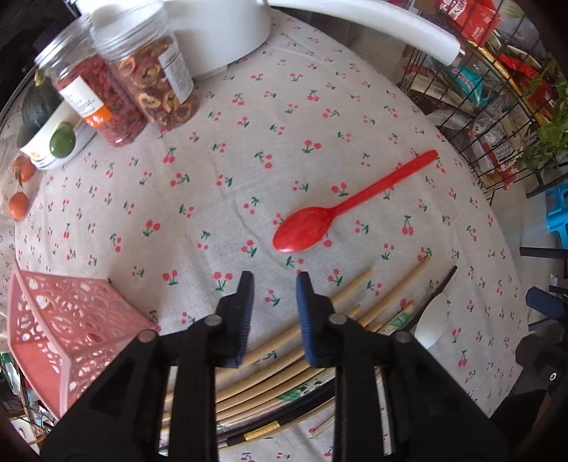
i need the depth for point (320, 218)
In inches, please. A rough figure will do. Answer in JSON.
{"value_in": 6}

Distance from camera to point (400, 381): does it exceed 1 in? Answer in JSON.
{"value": true}

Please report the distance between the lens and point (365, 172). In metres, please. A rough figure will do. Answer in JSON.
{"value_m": 0.17}

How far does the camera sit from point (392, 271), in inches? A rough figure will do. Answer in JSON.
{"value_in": 6}

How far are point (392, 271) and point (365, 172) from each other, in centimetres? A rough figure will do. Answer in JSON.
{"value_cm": 8}

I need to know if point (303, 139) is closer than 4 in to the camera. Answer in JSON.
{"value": false}

